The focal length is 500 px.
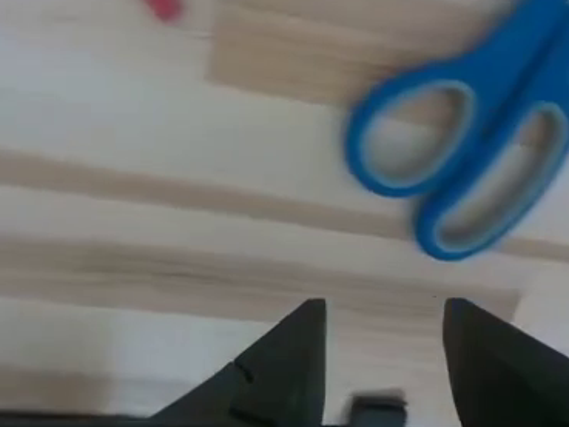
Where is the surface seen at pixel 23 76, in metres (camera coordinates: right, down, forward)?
(-0.075, -0.040, 0.156)

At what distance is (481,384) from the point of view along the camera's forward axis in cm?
8.1

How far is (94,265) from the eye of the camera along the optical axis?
18.3cm

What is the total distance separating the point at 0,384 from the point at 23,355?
17mm

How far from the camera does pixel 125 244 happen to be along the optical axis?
18.0 cm

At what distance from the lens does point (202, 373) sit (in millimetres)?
207

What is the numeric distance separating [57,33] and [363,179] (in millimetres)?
100

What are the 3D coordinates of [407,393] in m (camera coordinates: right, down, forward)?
(0.056, 0.082, 0.220)

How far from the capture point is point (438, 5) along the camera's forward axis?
0.153 m

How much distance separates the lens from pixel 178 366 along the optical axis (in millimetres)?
204

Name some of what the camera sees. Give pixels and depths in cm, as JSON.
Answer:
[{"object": "blue-handled scissors", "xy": [477, 136], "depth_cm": 16.2}]

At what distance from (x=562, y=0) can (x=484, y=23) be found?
0.023 meters

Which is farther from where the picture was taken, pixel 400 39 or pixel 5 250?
pixel 5 250

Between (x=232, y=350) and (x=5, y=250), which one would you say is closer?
(x=5, y=250)

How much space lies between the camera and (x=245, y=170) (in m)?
0.172

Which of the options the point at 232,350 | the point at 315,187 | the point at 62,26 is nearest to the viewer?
the point at 62,26

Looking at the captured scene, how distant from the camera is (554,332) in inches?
8.31

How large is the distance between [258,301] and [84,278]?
62 mm
